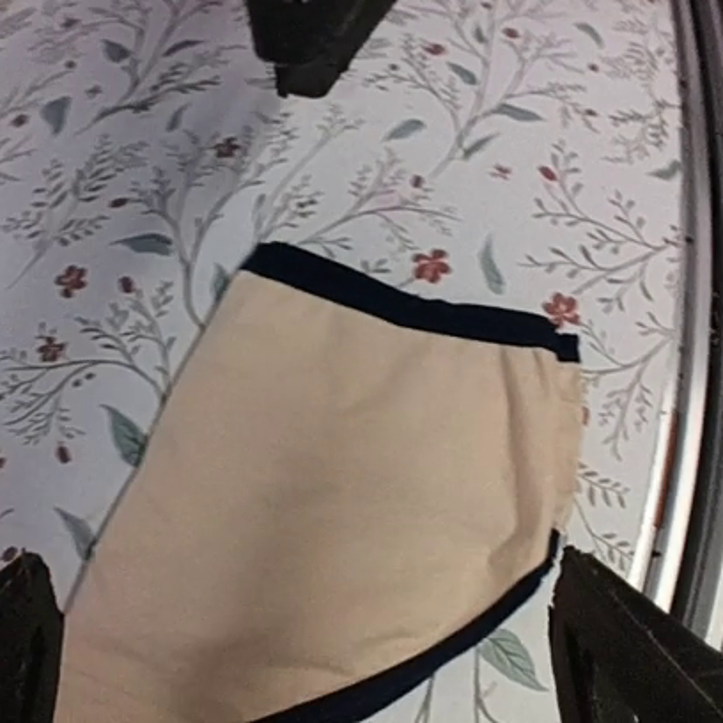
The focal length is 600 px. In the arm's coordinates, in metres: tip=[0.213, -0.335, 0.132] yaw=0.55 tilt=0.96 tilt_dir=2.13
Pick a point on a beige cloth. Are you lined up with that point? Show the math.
Beige cloth: pixel (353, 479)
Spot straight below the gripper: (313, 597)
Gap right in the picture ≈ 0.015 m
Gap up in the picture ≈ 0.046 m
Picture right, in the arm's axes = (cos(yaw), sin(yaw)) = (cos(0.55), sin(0.55)) = (0.853, 0.523)
Picture up, in the arm's axes = (-sin(yaw), cos(yaw)) = (-0.523, 0.853)
Move = gap right × picture right + gap up × picture up = 0.015 × (0.853, 0.523) + 0.046 × (-0.523, 0.853) = (-0.011, 0.047) m
New position = tip + move = (0.213, -0.335) + (-0.011, 0.047) = (0.202, -0.288) m
Distance to move = √((-0.011)² + 0.047²) = 0.048 m
Lined up (within 0.02 m)? 0.048 ≥ 0.02, so no
